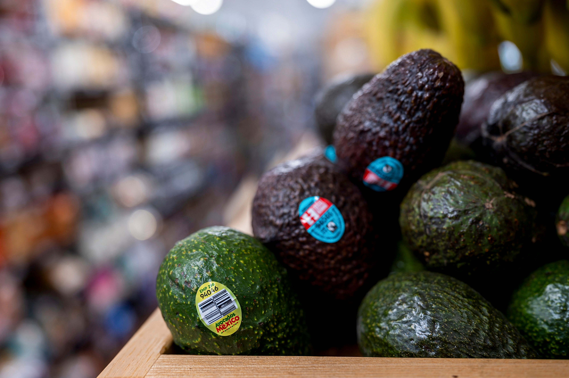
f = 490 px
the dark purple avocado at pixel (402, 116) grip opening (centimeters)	6
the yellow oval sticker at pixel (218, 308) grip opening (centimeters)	2
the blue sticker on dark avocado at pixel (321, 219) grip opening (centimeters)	2
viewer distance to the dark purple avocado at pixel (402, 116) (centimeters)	26
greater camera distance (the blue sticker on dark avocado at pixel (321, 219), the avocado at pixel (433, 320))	blue sticker on dark avocado
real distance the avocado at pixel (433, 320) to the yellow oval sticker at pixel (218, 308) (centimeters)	10
